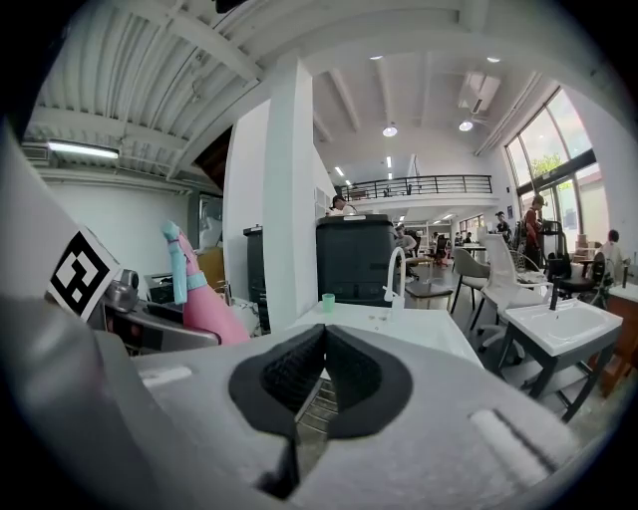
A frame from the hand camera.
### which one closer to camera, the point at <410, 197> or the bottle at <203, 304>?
bottle at <203, 304>

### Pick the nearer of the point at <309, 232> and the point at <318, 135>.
point at <309, 232>

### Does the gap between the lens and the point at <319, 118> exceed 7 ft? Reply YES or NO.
YES.

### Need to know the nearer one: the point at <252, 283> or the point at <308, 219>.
point at <308, 219>

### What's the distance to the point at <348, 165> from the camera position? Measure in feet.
19.8

